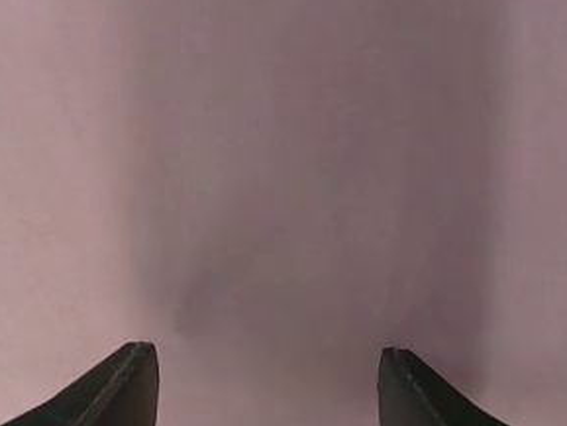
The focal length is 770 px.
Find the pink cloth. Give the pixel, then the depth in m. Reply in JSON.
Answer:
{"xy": [236, 57], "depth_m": 0.141}

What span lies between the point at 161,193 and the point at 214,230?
0.042 ft

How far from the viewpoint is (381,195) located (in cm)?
14.4

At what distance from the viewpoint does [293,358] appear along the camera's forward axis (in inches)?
6.33

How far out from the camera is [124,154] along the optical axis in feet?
0.499

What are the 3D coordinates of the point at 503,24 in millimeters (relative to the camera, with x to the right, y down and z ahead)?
(36, -31, 129)

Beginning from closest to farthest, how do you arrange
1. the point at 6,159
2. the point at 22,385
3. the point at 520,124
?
the point at 520,124
the point at 6,159
the point at 22,385

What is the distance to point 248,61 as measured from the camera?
140 millimetres

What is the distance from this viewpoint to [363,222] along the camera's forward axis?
0.147 metres

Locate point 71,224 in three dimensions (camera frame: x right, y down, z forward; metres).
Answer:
(-0.044, 0.003, 0.160)

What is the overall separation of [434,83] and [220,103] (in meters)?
0.039

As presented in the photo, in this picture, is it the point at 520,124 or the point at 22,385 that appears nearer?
the point at 520,124

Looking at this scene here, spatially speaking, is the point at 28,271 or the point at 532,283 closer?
the point at 532,283

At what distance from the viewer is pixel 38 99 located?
152 millimetres

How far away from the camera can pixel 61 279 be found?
0.166 meters

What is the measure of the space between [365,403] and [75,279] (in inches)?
2.67

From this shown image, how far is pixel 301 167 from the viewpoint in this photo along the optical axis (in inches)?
5.73
